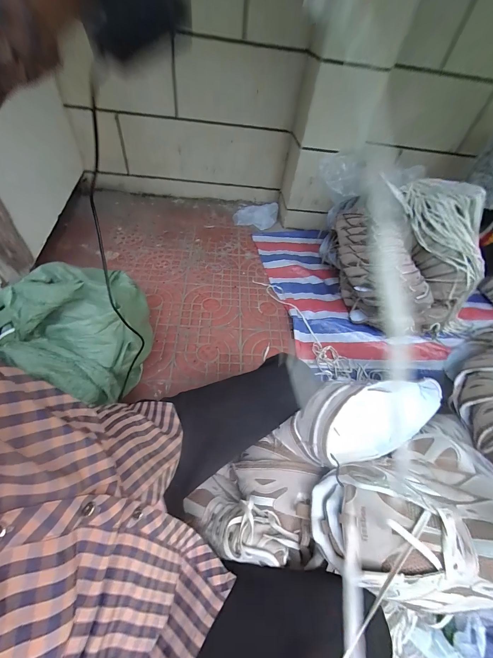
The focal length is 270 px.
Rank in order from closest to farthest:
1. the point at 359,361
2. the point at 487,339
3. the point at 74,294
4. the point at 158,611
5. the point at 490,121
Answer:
the point at 158,611, the point at 487,339, the point at 74,294, the point at 359,361, the point at 490,121

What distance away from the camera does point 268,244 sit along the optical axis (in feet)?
4.808

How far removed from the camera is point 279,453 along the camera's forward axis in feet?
1.547

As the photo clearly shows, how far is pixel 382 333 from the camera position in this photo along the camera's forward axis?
1.088 metres

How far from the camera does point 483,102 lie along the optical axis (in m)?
1.112

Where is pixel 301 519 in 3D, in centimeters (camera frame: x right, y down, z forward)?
(8.6, 29.6, 41.3)

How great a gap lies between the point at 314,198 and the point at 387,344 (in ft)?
2.707

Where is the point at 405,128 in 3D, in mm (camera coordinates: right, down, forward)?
(705, -885, 1173)

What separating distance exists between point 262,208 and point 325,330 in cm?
91.3

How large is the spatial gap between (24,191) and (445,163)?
222.1 centimetres

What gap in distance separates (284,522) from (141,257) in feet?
4.032

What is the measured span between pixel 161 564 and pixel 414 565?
289mm

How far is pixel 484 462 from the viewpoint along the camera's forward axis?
1.503 feet

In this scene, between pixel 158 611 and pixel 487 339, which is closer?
pixel 158 611

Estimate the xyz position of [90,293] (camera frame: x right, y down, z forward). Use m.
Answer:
(-0.414, -0.095, 0.702)

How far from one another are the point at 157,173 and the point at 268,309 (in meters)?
1.086

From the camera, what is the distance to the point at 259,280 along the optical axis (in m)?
1.278

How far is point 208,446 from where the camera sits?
0.488 metres

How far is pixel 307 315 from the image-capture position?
3.729ft

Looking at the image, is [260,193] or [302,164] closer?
[302,164]

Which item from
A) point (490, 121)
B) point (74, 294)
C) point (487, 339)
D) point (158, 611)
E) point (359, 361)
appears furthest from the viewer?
point (490, 121)

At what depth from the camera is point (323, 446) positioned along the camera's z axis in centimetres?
43.1

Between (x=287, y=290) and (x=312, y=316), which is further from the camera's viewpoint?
(x=287, y=290)
